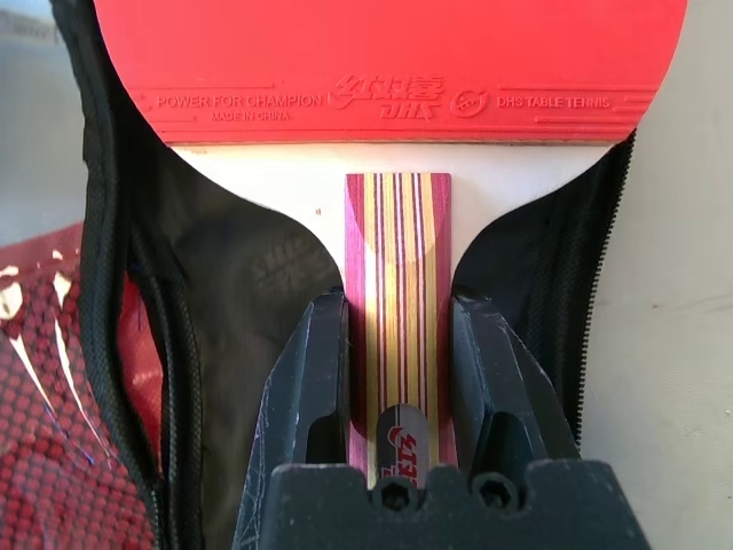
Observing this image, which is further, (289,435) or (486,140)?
(486,140)

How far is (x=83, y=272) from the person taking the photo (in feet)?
0.46

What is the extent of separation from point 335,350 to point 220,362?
0.205 ft

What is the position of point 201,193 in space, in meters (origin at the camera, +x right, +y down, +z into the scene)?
(-0.050, -0.026, 0.142)

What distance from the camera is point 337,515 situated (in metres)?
0.06

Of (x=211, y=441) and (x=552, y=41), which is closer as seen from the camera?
(x=552, y=41)

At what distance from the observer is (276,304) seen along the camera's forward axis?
13.8 cm

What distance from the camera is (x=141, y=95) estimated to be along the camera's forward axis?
0.336 ft

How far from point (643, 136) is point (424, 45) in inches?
3.28

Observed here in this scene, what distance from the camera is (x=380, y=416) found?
104 mm

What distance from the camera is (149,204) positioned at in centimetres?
14.2

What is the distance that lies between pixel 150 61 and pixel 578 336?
132mm

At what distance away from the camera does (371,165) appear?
0.10m

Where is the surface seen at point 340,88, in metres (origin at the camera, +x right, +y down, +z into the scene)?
(-0.004, -0.042, 0.102)

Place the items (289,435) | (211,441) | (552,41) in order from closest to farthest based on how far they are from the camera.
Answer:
1. (289,435)
2. (552,41)
3. (211,441)

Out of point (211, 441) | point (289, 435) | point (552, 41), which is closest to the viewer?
point (289, 435)

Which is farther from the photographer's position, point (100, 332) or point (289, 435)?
point (100, 332)

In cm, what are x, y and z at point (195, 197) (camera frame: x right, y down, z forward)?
(-5.2, -2.4, 14.2)

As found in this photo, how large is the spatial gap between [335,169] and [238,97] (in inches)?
1.06

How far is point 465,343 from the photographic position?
9.4 cm

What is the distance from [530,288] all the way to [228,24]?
4.10 inches

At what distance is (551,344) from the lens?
0.13m

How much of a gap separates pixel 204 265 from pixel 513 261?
0.307 ft
